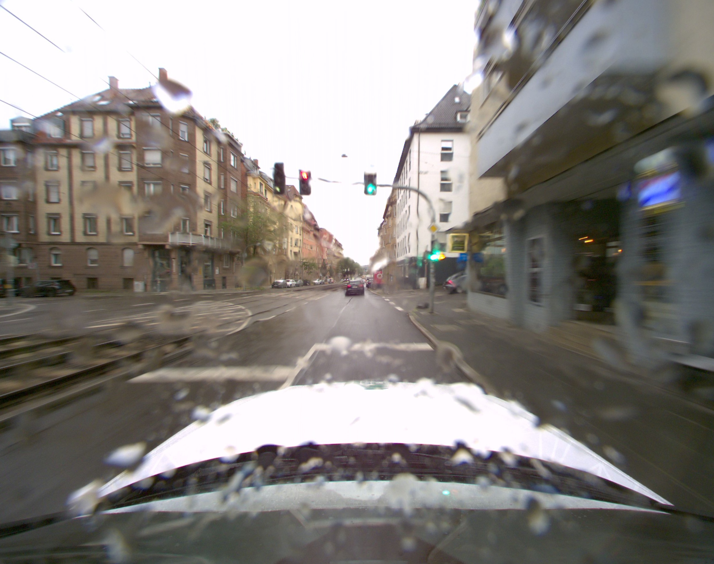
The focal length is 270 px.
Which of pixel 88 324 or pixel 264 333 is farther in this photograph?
pixel 88 324

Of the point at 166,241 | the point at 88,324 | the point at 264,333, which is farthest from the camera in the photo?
the point at 166,241

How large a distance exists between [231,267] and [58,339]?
99.9 feet

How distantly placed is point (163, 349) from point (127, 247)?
29628 millimetres

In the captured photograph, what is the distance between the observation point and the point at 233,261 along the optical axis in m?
36.7

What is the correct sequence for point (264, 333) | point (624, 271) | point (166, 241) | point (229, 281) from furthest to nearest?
point (229, 281) → point (166, 241) → point (264, 333) → point (624, 271)

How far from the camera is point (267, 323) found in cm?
951

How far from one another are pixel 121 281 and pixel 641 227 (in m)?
37.5

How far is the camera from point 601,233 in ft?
20.6

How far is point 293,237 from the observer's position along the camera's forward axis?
6574cm

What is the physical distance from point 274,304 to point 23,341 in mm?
9506

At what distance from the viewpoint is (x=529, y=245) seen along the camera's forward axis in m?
7.21

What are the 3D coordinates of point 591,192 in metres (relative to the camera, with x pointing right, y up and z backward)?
(4.93, 1.85, -5.74)

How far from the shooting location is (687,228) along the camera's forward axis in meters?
3.34

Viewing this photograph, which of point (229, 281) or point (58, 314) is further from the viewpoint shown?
point (229, 281)

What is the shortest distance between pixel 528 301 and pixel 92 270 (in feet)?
125

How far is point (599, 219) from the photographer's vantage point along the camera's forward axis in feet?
20.2

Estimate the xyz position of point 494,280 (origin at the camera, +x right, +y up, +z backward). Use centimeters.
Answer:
(462, 1, -931)

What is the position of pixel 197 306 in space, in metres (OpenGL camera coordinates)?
(-9.14, -1.41, -14.86)

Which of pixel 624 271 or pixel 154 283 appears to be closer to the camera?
pixel 624 271

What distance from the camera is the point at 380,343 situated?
253 inches

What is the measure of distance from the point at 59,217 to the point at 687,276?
43.3 meters

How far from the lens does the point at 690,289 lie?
339cm
